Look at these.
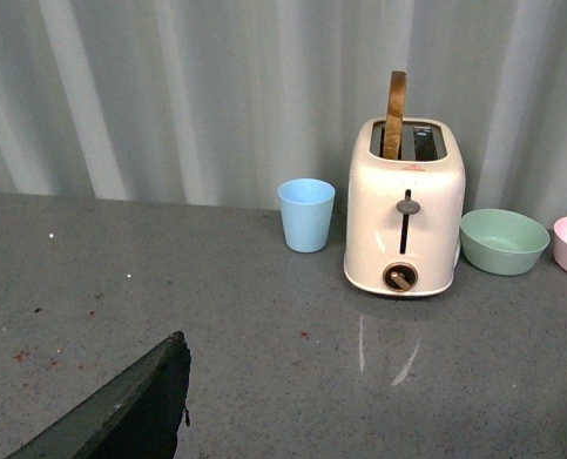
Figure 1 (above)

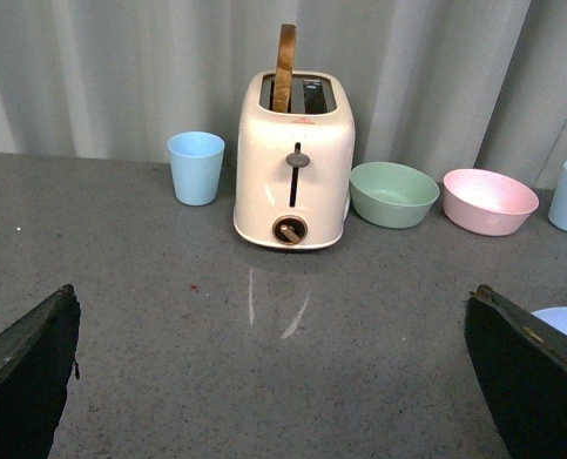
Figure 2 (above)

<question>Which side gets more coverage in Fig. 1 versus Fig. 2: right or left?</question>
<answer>left</answer>
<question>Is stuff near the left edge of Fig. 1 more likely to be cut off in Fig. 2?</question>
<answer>yes</answer>
